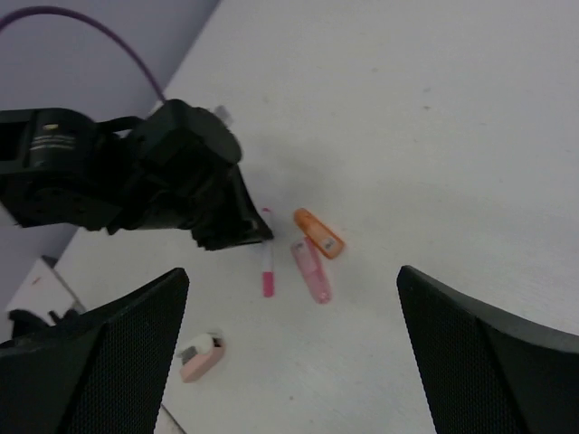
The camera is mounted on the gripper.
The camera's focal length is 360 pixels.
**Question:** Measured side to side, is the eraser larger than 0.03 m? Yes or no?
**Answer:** Yes

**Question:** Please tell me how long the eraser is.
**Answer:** About 0.061 m.

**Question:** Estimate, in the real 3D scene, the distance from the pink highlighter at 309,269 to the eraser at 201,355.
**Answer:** approx 0.170 m

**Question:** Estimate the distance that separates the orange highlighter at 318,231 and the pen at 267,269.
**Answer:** Approximately 0.086 m.

